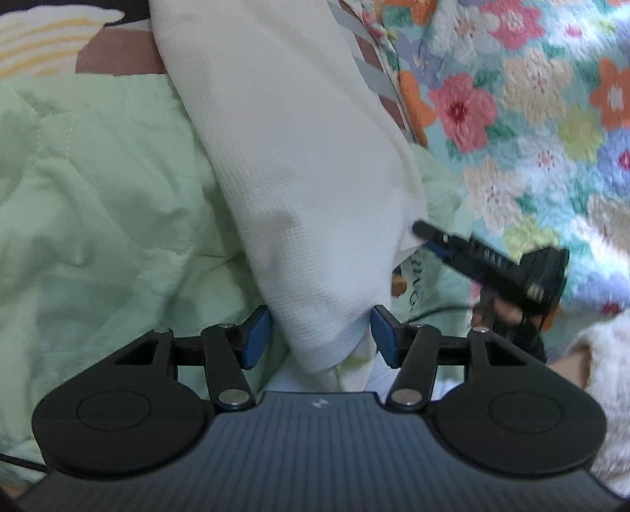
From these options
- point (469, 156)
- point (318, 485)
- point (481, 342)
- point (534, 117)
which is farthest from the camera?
point (469, 156)

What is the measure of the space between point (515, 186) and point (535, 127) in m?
0.135

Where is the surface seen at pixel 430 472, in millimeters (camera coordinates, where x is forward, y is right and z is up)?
(40, 20, -39)

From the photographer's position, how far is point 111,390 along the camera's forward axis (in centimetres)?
5.4

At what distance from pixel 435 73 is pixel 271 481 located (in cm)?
71.5

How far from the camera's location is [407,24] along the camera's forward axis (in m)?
0.519

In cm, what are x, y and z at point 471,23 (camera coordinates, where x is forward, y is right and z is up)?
(42.5, 33.0, 50.2)

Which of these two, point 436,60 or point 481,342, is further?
point 436,60

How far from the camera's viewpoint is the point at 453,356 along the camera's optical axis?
91mm

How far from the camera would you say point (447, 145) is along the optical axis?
56.0cm

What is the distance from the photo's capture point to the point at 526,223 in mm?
494

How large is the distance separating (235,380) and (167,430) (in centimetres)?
2.5

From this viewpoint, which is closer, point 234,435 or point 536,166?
point 234,435

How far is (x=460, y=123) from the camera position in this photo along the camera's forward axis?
531 millimetres

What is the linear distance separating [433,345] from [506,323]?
25.8 cm

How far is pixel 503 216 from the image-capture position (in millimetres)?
523

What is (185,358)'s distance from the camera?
0.303ft

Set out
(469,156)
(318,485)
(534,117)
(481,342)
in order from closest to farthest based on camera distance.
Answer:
(318,485), (481,342), (534,117), (469,156)

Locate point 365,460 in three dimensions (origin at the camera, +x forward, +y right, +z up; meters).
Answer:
(0.044, 0.008, -0.037)

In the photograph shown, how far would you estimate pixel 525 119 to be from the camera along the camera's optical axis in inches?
17.18

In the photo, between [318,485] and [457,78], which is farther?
[457,78]

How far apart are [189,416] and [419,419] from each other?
0.050 metres

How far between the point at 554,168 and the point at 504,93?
18.2cm
